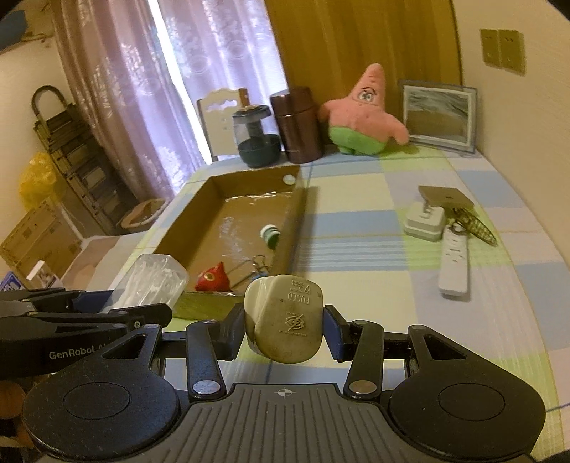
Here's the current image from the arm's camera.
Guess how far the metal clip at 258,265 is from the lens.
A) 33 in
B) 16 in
B
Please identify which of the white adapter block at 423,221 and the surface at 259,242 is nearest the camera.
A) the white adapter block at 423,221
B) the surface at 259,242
A
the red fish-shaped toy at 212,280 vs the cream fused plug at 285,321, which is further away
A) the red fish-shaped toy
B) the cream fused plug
A
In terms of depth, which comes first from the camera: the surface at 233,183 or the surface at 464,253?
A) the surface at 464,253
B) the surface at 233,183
A
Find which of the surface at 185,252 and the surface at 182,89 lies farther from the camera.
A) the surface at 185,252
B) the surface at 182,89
B
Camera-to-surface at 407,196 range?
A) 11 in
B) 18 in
B
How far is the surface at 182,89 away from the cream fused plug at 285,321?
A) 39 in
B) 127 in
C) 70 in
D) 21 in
C
